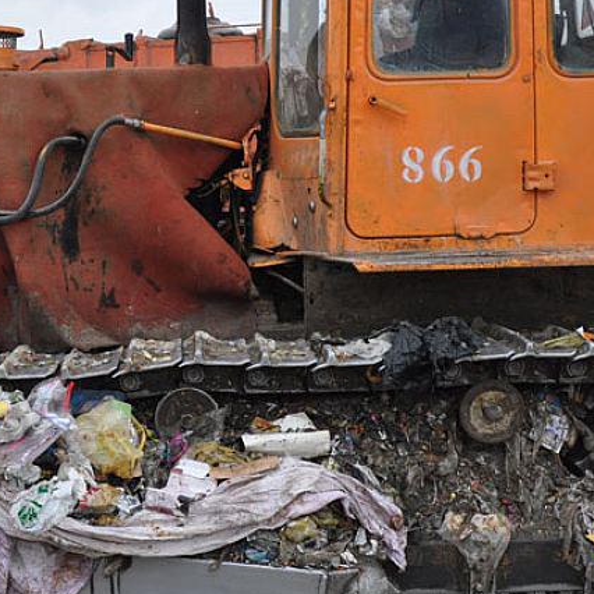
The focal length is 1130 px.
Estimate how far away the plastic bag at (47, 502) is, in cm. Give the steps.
Endpoints: (17, 526), (91, 477)
True span ≈ 28.1 cm
Span in pixels = √((91 − 17)² + (526 − 477)²) = 89 px
Depth = focal length × true span / span in pixels = 1130 × 28.1 / 89 = 356.8 cm
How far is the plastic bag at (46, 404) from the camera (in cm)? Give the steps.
Endpoints: (60, 378), (60, 429)
True span ≈ 16.8 cm
Span in pixels = 429 − 378 = 51 px
Depth = focal length × true span / span in pixels = 1130 × 16.8 / 51 = 372.2 cm
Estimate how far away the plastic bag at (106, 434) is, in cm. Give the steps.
Endpoints: (108, 397), (107, 478)
True span ≈ 26.5 cm
Span in pixels = √((108 − 107)² + (478 − 397)²) = 81 px
Depth = focal length × true span / span in pixels = 1130 × 26.5 / 81 = 369.7 cm
